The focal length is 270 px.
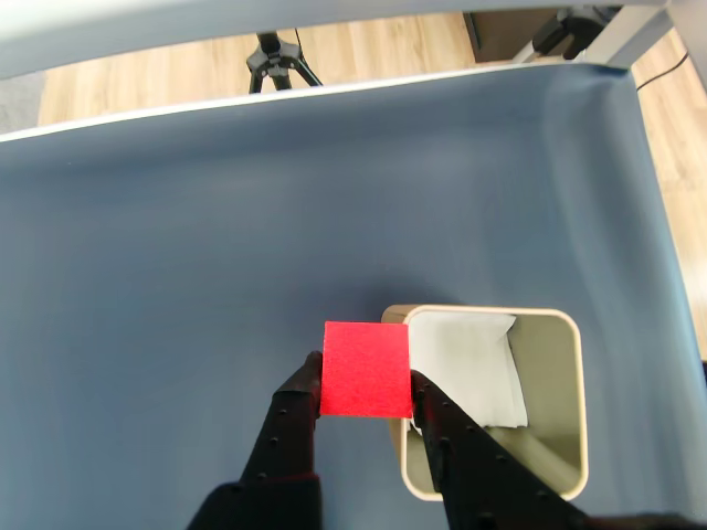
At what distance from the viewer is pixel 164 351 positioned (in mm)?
225

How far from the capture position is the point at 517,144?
251 mm

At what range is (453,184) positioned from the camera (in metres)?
0.247

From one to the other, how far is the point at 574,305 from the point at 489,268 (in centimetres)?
8.0

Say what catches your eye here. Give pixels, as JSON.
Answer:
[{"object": "small bright red cube", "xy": [366, 368]}, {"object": "light wooden floor", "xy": [363, 45]}, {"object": "dark blue cloth table cover", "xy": [166, 275]}]

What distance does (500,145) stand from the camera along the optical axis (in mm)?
250

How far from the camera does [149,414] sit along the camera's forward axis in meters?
0.220

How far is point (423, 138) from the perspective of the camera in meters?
0.245

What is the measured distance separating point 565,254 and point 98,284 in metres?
0.405

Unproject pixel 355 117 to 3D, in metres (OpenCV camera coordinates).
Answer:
(0.008, -0.129, 0.238)

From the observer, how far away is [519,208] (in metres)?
0.249

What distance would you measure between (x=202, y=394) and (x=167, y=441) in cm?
4.4

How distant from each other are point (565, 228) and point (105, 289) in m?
0.404

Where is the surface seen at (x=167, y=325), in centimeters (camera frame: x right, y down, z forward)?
(-14.8, 5.0, 22.5)

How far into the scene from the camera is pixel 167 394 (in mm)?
223
